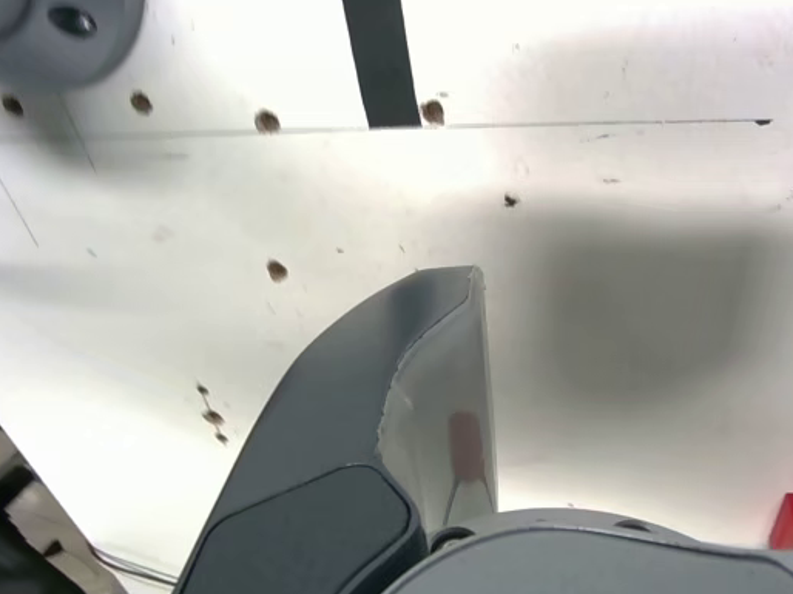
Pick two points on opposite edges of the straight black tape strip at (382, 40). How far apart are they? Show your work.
Actual size ≈ 1.9 cm
Opposite edges: (351, 46), (406, 37)
Size in pixels = √((406 − 351)² + (46 − 37)²) = 56 px
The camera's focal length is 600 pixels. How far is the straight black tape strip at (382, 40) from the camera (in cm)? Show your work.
Distance from the camera = focal length × actual size / size in pixels = 600 × 1.9 / 56 = 20.4 cm
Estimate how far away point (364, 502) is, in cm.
7.1
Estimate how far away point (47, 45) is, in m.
0.203
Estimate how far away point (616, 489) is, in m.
0.313
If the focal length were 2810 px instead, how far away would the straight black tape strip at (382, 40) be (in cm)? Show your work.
Distance from the camera = focal length × actual size / size in pixels = 2810 × 1.9 / 56 = 95.3 cm
